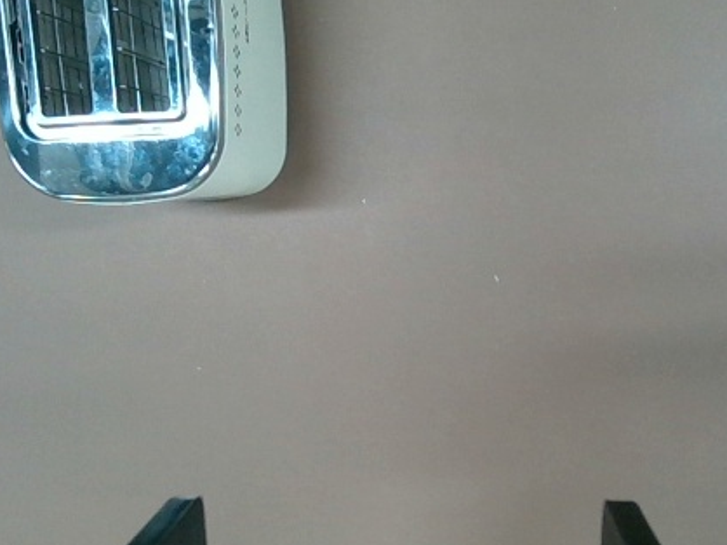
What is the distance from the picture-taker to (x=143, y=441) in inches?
26.74

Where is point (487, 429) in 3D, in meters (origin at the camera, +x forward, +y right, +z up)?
(0.621, 0.117, -0.147)

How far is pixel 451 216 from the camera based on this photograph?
60.5cm

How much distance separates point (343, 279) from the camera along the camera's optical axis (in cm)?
62.9

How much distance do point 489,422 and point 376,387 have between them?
111 mm

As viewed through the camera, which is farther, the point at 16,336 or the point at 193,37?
the point at 16,336

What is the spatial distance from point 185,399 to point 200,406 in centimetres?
1.6

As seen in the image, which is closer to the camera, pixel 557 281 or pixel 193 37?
pixel 193 37

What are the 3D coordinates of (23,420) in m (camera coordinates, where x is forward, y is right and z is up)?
(0.697, -0.330, -0.145)

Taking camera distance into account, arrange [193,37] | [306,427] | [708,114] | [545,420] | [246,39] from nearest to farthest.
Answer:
[193,37], [246,39], [708,114], [545,420], [306,427]

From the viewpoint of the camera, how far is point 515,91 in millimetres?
583

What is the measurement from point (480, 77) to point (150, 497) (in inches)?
20.06

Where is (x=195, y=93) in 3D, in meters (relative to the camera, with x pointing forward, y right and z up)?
(0.456, -0.108, 0.116)

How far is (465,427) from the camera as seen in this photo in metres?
0.625

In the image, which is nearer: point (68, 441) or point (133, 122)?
point (133, 122)

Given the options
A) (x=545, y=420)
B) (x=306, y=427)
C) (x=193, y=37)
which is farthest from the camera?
(x=306, y=427)

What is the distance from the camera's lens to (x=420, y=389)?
2.060ft

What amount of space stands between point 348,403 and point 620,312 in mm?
266

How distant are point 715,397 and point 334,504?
1.225 ft

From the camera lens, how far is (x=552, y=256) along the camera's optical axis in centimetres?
59.4

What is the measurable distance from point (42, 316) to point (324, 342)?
0.896ft

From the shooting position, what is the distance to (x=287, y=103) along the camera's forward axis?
619 millimetres

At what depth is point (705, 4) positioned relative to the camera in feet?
1.801
